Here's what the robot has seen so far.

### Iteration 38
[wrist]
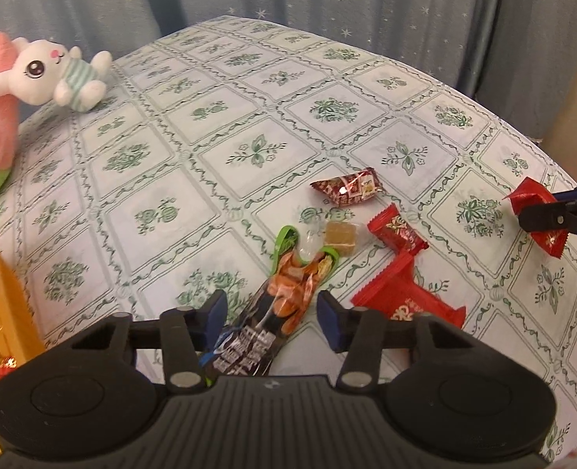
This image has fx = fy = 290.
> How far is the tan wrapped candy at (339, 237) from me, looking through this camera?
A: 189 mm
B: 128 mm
A
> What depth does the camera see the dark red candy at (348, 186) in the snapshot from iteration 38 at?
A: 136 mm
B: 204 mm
B

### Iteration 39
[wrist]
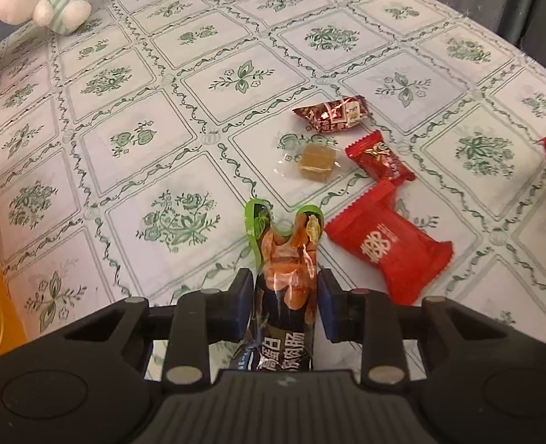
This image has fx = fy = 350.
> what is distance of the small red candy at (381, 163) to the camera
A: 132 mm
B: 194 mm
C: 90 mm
B
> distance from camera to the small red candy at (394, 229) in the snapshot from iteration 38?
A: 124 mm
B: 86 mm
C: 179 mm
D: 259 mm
C
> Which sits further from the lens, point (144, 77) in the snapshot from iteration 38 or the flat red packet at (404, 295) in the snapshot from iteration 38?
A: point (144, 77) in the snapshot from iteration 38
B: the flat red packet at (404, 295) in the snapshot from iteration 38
A
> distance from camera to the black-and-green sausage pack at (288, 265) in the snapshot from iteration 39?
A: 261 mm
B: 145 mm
B
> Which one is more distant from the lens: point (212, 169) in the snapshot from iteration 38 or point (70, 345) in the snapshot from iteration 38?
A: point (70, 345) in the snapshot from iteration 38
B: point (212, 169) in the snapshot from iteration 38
B
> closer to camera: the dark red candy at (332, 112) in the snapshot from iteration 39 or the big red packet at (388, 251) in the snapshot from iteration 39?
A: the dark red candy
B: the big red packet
B
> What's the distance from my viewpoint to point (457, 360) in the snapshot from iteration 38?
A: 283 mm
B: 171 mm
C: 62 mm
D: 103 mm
C
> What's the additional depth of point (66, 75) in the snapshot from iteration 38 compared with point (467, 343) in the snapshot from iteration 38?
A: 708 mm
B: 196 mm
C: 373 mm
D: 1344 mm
B
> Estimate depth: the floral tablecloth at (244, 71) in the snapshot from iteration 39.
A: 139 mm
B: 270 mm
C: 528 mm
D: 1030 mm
B
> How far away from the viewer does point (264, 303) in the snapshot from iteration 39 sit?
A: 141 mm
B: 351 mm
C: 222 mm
A
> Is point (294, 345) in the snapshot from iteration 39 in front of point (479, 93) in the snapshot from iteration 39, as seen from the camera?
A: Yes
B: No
A
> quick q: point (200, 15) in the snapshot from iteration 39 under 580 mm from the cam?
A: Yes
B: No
A
